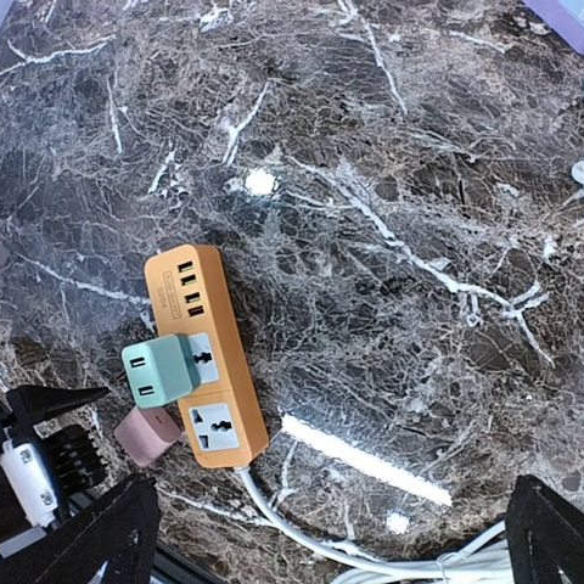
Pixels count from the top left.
I need the approach-axis distance from the fingertips to the orange power strip seen at (186, 276). About 18.8 cm.
Within 4.9 cm, is the end effector aimed at the orange power strip seen at (186, 276)? Reply YES or NO. NO.
Estimate the straight-line distance from the gripper tips to the pink plug seen at (147, 432). About 25.2 cm.
